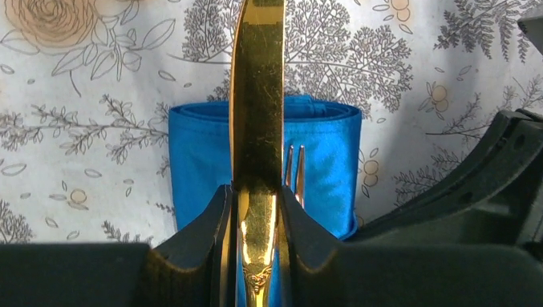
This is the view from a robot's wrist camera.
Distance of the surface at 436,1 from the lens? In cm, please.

approximately 19.7 cm

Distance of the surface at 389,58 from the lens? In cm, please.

approximately 19.7 cm

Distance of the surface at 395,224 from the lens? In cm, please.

approximately 18.0 cm

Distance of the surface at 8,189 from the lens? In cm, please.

approximately 16.6 cm

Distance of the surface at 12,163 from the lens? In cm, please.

approximately 16.4 cm

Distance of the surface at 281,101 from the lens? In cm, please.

approximately 11.8 cm

